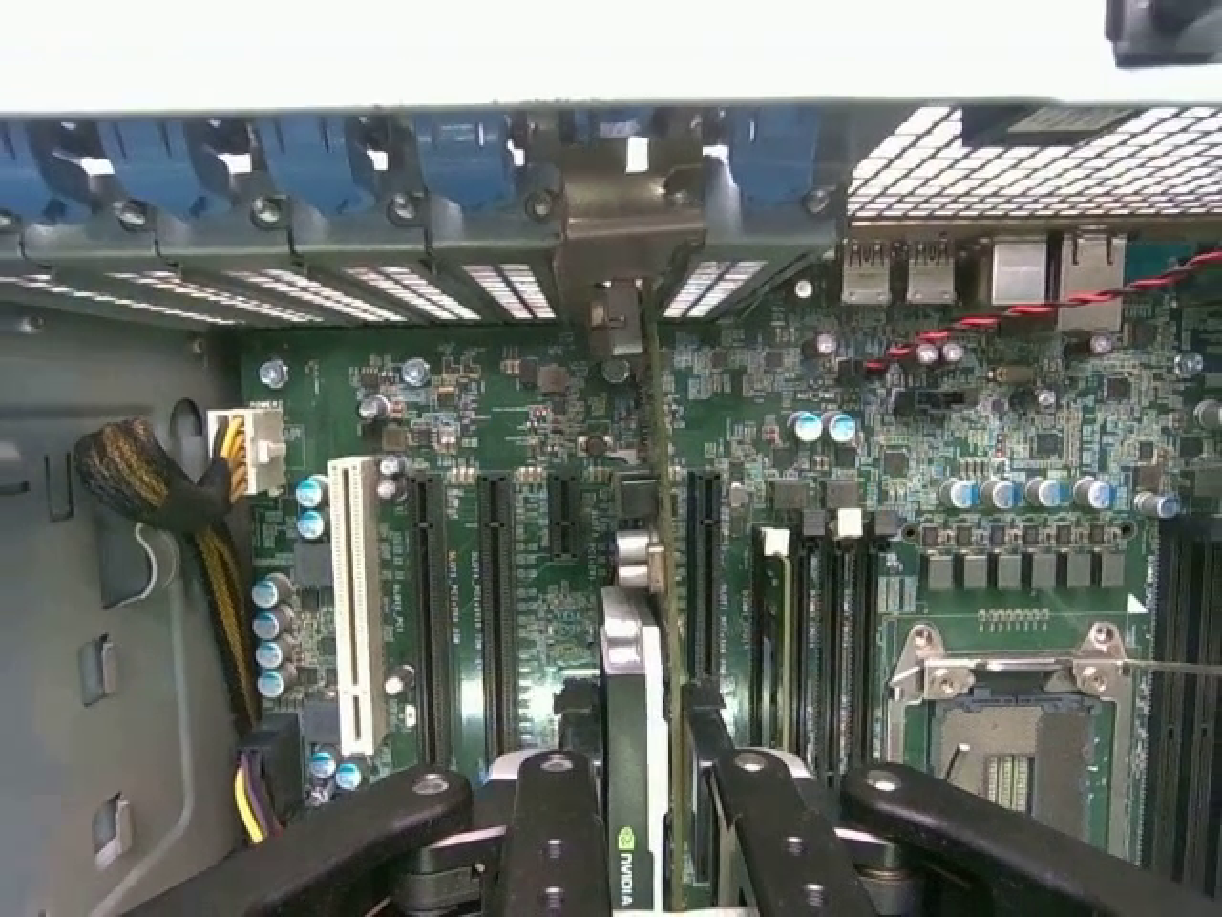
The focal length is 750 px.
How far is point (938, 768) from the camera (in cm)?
23.1
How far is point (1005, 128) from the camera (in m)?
0.089
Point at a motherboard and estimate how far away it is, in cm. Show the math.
Position in the image: (909, 533)
Endpoints: (254, 517), (1157, 576)
Size in the image = sqrt((1157 - 254)^2 + (576 - 517)^2) = 905 px
Physical size: about 27.6 cm
Depth = focal length * physical size / size in the image = 750 * 27.6 / 905 = 22.9 cm
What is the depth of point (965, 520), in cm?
22.7
